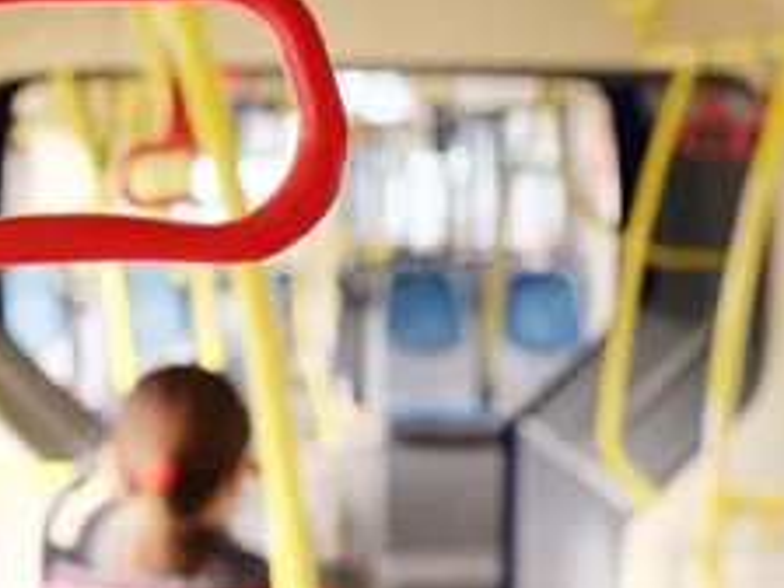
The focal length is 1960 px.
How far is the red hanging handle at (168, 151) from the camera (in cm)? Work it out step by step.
Endpoints: (176, 81), (164, 213)
True size ≈ 20.9 cm
Size in pixels = √((176 − 164)² + (213 − 81)²) = 133 px
Depth = focal length × true size / size in pixels = 1960 × 20.9 / 133 = 308.0 cm
